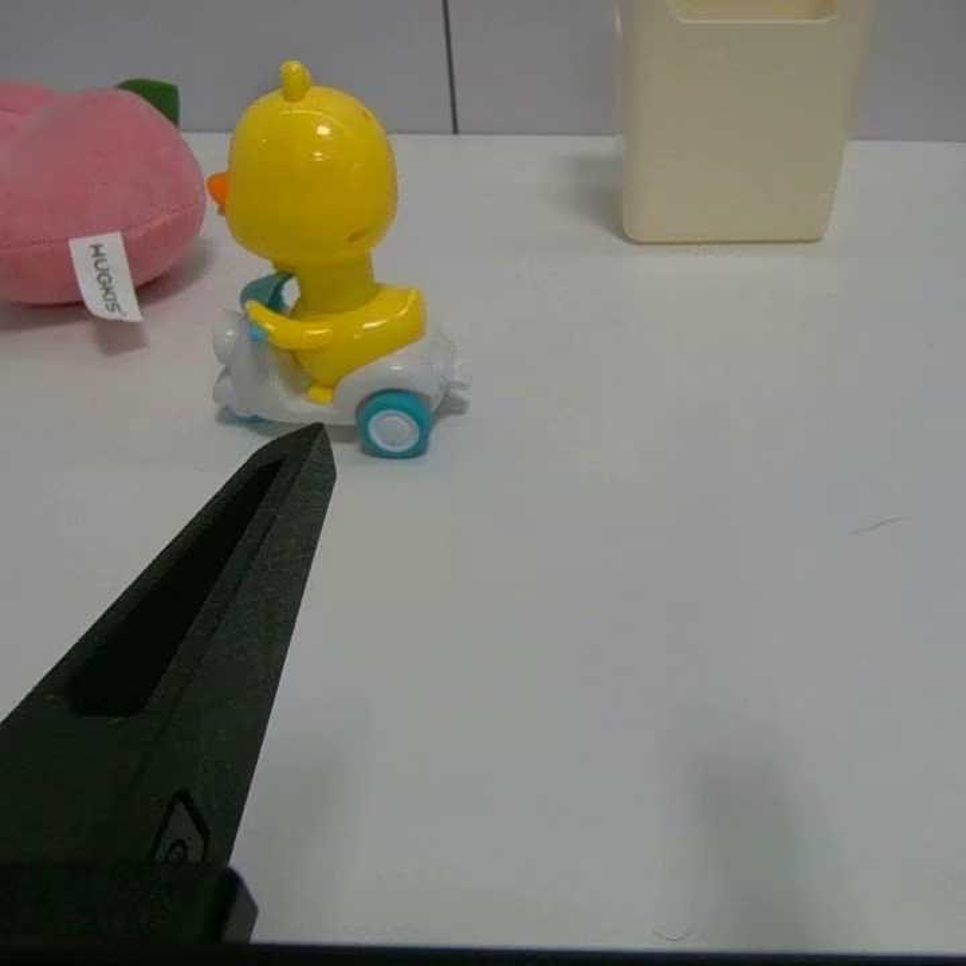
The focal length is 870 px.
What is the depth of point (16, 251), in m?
0.355
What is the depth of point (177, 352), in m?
0.375
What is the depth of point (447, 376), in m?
0.314
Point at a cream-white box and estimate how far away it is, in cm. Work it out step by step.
Location: (734, 122)
Edge pixels: (624, 122), (852, 122)
Span in pixels = 852 − 624 = 228 px
Physical span ≈ 11.2 cm
Distance from the camera = focal length × physical span ÷ span in pixels = 870 × 11.2 ÷ 228 = 42.7 cm
